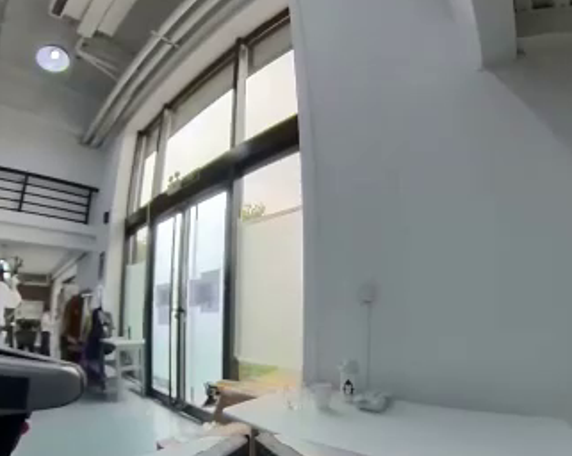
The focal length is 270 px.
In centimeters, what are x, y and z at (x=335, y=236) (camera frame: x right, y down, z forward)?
(27.2, 3.9, 149.5)

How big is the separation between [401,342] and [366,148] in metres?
1.035

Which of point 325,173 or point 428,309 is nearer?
point 428,309

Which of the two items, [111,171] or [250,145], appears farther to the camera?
[111,171]

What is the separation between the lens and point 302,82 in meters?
1.981

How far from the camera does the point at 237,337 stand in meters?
2.111

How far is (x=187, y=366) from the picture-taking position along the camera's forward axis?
2367 millimetres

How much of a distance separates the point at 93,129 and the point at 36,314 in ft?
12.750

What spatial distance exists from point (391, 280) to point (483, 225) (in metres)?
0.484

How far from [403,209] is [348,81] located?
95.8cm

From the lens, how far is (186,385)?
230.7 centimetres

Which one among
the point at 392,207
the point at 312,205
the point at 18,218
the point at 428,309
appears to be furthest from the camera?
the point at 18,218

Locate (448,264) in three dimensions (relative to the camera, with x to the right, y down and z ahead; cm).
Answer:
(71.7, 12.9, 112.3)

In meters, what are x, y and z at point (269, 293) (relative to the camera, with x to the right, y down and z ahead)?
(-0.119, 0.496, 2.039)

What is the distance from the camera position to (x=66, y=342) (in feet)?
9.865

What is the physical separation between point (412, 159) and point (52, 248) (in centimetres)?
541.7

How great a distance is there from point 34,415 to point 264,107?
12.814 ft

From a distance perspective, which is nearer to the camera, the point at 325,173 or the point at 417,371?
the point at 417,371

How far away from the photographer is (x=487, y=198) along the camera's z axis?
1.103 metres

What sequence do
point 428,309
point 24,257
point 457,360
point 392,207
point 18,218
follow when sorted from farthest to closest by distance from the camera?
1. point 24,257
2. point 18,218
3. point 392,207
4. point 428,309
5. point 457,360

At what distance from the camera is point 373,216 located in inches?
55.14

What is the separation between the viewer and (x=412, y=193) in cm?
131.4

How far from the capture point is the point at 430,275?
115.3 cm
